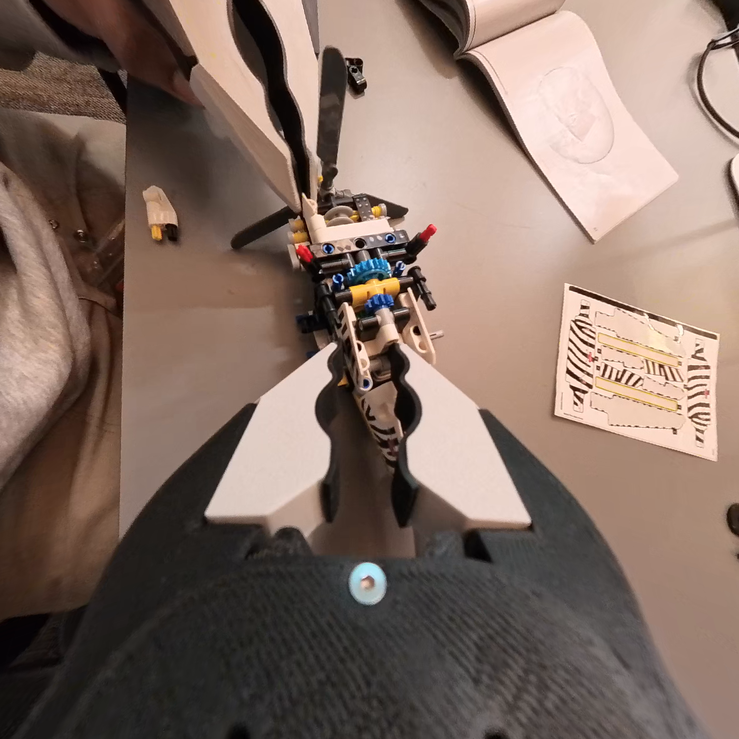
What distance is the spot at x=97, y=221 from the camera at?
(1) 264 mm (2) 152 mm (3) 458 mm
1
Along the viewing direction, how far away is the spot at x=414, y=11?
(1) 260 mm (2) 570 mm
1
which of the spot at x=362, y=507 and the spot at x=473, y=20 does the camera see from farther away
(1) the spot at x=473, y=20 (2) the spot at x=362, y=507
1
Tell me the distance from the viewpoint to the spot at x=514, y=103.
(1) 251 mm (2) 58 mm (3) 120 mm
1
